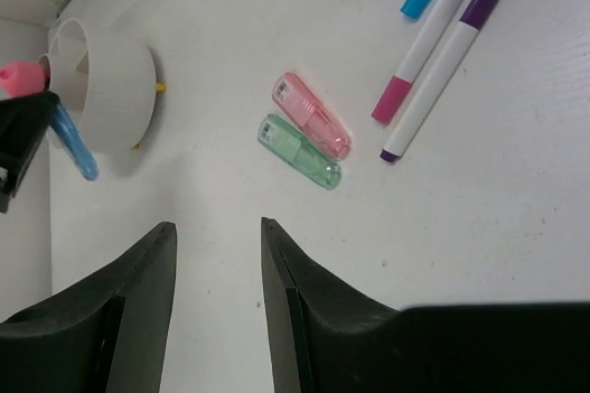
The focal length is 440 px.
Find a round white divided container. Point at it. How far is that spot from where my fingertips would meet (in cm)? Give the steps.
Where the fingertips would meet: at (218, 229), depth ≈ 14.9 cm
Round white divided container: at (103, 80), depth ≈ 44.5 cm
Forward = object depth - fingertip depth = 44.5 - 14.9 = 29.6 cm
Right of the fingertips ≈ -12.6 cm
Down from the fingertips ≈ -11.2 cm
Straight-line distance = √(forward² + right² + down²) = √(29.6² + (-12.6)² + (-11.2)²) = 34.1 cm
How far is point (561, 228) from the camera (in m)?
0.219
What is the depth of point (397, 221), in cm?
28.7
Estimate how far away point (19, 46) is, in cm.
86.8
